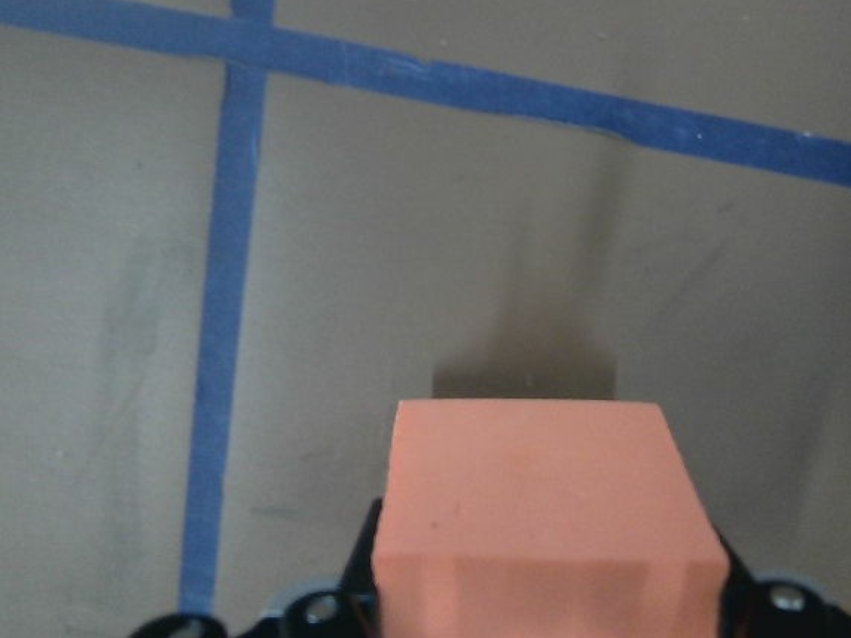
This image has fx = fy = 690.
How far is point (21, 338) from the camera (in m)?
0.176
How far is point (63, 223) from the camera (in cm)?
16.9
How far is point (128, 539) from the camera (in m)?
0.190
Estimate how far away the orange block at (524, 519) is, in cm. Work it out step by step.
True size ≈ 5.9 cm
Edges: (380, 519), (707, 519)
Apparent size = 707 - 380 = 327 px
Depth = focal length · true size / apparent size = 690 · 5.9 / 327 = 12.4 cm
